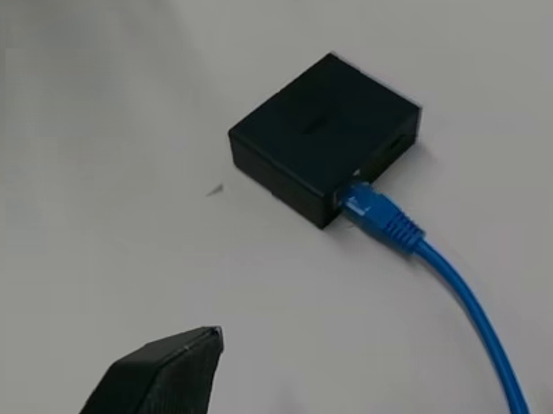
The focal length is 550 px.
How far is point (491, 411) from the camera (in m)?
0.156
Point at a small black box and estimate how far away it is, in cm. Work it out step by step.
Location: (330, 132)
Opposite edges: (267, 188), (378, 83)
Size in pixels = sqrt((378 - 267)^2 + (188 - 83)^2) = 153 px
Physical size ≈ 5.4 cm
Depth = focal length * physical size / size in pixels = 550 * 5.4 / 153 = 19.4 cm
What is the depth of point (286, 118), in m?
0.184
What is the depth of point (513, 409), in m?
0.152
